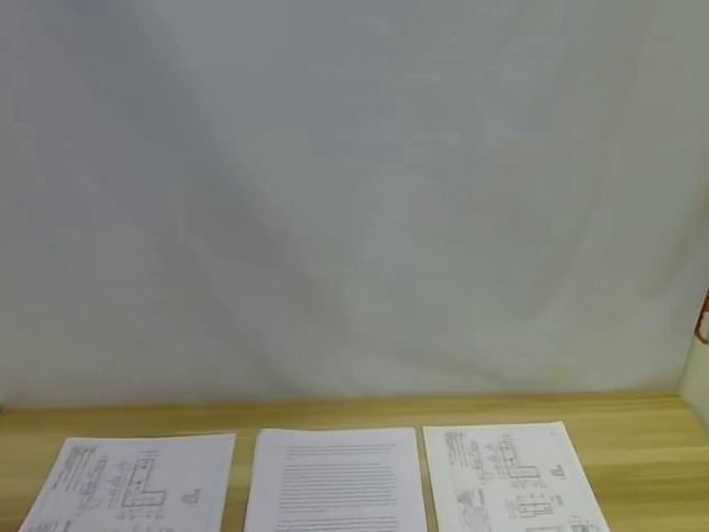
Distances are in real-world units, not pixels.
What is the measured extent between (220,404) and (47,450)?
0.222 metres

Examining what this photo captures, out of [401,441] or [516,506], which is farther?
[401,441]

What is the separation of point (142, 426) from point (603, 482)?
0.629 metres

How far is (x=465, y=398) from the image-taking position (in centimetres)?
79.8

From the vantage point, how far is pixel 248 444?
2.472ft

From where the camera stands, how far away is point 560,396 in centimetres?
82.2

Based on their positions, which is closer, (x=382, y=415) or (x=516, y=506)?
(x=516, y=506)

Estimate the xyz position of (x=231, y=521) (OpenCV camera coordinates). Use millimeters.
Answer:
(-142, 333, 659)

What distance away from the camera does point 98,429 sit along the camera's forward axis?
788mm

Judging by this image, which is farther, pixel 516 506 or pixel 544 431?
pixel 544 431

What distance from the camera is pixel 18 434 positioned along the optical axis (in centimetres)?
78.2

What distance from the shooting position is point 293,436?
767mm

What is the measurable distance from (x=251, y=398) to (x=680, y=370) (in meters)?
0.666

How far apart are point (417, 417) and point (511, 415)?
0.143m

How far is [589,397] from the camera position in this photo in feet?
2.712

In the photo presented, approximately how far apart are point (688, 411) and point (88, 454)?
2.816ft

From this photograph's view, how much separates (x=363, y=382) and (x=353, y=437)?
0.089 m

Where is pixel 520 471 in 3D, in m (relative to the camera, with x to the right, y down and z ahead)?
(0.224, 0.308, 0.715)

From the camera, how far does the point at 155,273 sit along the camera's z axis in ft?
2.305

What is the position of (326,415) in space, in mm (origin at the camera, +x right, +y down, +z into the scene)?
(-37, 230, 768)

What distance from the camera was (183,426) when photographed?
776 millimetres
